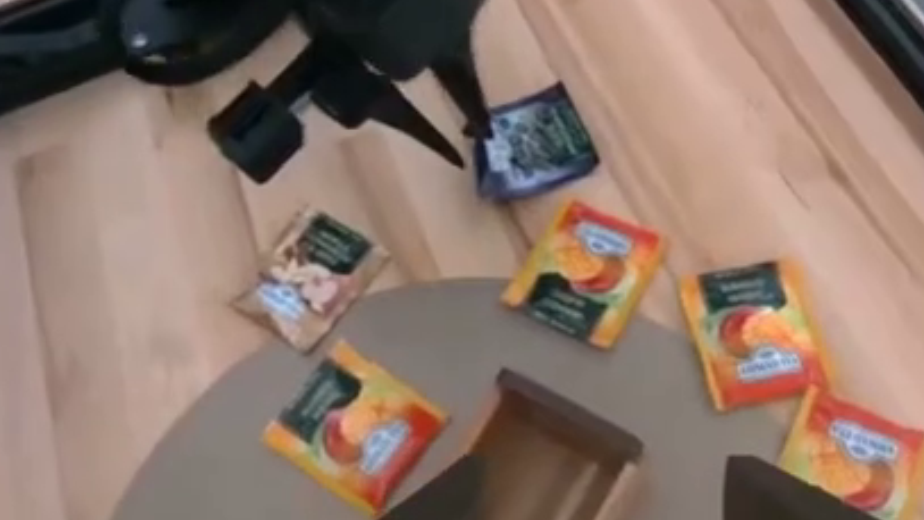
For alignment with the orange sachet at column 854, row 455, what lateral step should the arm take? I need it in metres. 0.136 metres to the right.
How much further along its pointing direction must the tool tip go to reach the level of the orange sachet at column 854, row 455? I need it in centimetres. 21.7 centimetres ahead.
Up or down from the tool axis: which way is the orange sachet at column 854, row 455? Move the gripper down.
